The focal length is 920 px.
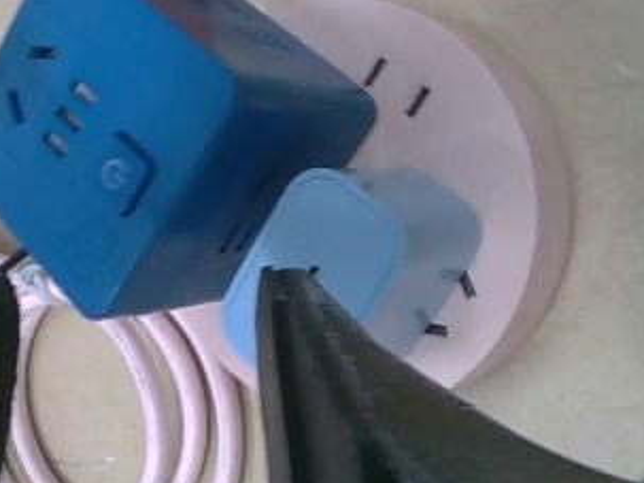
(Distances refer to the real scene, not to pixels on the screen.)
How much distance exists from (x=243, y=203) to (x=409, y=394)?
0.308ft

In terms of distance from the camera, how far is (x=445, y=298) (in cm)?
20.3

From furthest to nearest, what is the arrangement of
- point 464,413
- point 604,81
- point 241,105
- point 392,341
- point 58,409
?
point 58,409
point 604,81
point 392,341
point 241,105
point 464,413

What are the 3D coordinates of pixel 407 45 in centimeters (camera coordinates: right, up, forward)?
(1.9, 4.4, 20.7)

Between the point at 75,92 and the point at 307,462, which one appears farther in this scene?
the point at 75,92

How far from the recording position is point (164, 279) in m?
0.184

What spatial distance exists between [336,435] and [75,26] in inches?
4.61

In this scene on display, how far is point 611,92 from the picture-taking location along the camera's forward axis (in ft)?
0.711

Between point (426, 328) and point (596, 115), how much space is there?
6.4cm

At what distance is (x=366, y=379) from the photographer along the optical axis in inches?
3.96

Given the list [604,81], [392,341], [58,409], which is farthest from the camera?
[58,409]

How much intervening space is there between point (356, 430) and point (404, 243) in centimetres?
8.1

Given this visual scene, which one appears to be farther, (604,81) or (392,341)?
(604,81)

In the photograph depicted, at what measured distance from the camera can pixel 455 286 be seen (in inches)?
8.08

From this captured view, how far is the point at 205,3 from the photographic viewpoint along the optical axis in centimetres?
19.3

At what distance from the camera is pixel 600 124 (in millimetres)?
218

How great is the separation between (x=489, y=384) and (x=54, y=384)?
0.484 ft

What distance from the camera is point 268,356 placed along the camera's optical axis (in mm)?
145

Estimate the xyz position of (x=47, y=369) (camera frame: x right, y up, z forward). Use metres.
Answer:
(-0.093, -0.043, 0.304)

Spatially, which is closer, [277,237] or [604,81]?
[277,237]

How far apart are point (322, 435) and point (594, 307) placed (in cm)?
13.6

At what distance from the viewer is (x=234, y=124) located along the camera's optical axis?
6.65 inches

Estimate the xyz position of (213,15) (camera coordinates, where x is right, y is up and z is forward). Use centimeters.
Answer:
(-2.3, 4.7, 18.7)
